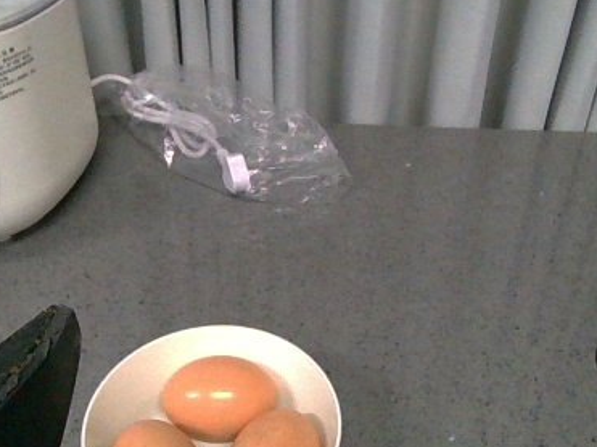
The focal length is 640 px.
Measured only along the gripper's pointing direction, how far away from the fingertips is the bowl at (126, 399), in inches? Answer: about 5.8 in
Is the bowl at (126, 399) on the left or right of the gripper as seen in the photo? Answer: left
